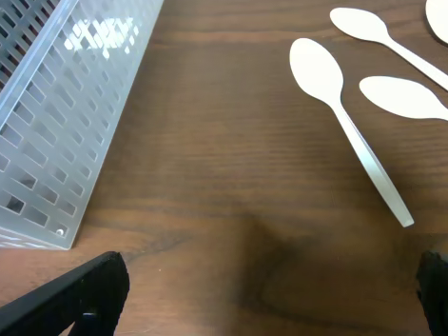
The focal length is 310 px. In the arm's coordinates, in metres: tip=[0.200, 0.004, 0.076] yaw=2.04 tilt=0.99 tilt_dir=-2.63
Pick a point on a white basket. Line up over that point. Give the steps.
White basket: pixel (56, 44)
Where the gripper would land: (277, 311)
Gap right in the picture: about -0.122 m
Gap up in the picture: about 0.130 m
Picture right, in the arm's axes = (cos(yaw), sin(yaw)) = (cos(2.04), sin(2.04)) = (-0.452, 0.892)
Picture up, in the arm's axes = (-sin(yaw), cos(yaw)) = (-0.892, -0.452)
Move = gap right * picture right + gap up * picture up = -0.122 * (-0.452, 0.892) + 0.130 * (-0.892, -0.452) = (-0.061, -0.168) m
Goal = tip + move = (0.200, 0.004) + (-0.061, -0.168) = (0.139, -0.164) m
Distance to move = sqrt((-0.061)^2 + (-0.168)^2) = 0.179 m
Lined up before the move (within 0.02 m)? 0.179 >= 0.02, so no
